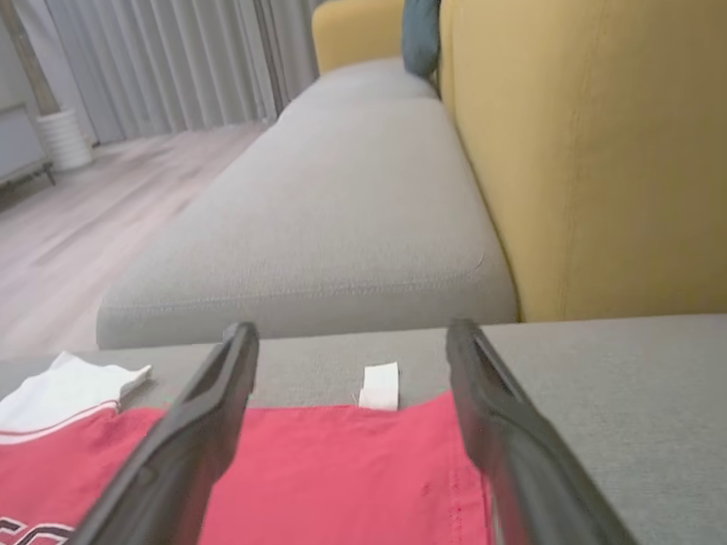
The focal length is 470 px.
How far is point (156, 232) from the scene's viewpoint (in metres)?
1.82

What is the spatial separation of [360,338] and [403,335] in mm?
38

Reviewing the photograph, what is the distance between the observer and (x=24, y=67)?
9.617 feet

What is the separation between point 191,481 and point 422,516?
0.19 metres

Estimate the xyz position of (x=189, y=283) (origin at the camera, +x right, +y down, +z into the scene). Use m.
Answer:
(-0.224, 0.015, 0.601)

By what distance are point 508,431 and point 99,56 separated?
4304 mm

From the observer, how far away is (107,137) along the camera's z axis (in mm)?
3795

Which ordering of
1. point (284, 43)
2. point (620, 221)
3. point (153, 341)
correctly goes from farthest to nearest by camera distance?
point (284, 43) → point (153, 341) → point (620, 221)

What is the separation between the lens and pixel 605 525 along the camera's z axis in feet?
0.20

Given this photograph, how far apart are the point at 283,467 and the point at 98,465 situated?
0.13m

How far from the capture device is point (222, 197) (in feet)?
2.71

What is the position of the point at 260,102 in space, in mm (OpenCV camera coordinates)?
(-769, -1263, 3560)

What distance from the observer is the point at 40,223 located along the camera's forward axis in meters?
2.19

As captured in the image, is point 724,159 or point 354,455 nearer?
point 354,455

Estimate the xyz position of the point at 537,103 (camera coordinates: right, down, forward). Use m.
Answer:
(0.165, -0.160, 0.462)

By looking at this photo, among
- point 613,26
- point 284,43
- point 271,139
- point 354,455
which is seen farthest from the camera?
point 284,43

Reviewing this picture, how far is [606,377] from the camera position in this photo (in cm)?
31.7

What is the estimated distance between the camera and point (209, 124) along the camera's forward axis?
3.69 metres

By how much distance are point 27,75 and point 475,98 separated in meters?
3.46

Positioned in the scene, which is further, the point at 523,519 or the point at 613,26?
the point at 613,26

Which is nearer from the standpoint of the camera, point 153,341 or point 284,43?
point 153,341

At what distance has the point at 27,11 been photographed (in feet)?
10.35

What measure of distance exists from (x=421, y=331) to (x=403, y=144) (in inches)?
24.88
